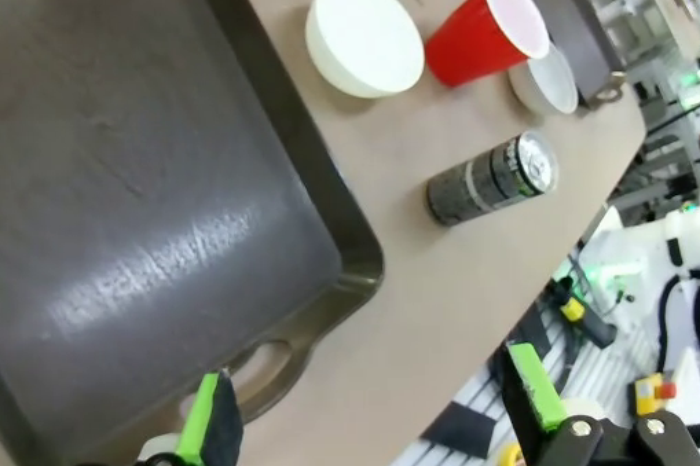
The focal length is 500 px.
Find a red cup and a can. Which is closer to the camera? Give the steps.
Red cup: at (494, 32), depth ≈ 43.7 cm
Can: at (513, 173), depth ≈ 37.1 cm
Compare the depths: 37.1 < 43.7
Answer: can
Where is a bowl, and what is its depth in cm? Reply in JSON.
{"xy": [363, 36], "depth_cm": 40.0}
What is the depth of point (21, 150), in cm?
25.7
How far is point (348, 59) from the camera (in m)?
0.380
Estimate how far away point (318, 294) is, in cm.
35.5
